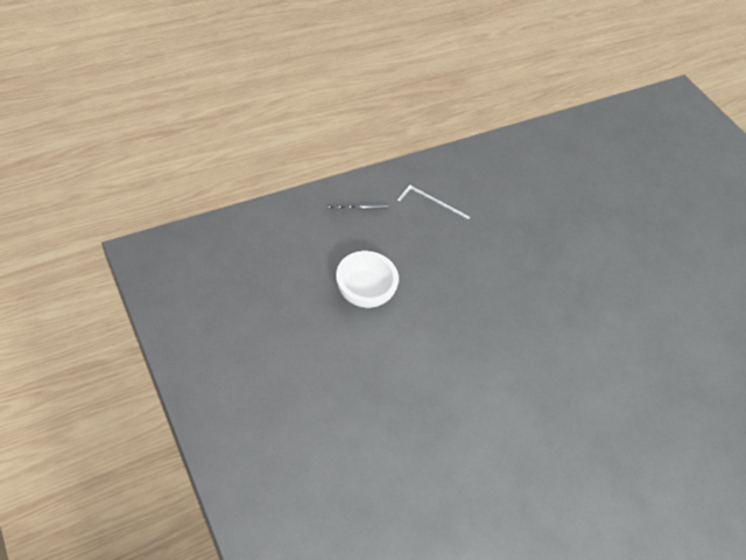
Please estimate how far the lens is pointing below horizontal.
54°
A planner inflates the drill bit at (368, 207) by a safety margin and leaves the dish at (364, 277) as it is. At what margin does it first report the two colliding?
8 cm
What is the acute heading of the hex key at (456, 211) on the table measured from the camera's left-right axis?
31°
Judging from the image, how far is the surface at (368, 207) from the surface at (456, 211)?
10 cm
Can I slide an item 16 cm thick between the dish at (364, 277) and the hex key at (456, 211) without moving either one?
No
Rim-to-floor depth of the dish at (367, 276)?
2 cm
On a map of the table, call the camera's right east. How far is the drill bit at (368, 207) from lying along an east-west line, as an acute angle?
7°
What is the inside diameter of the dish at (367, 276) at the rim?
6 cm
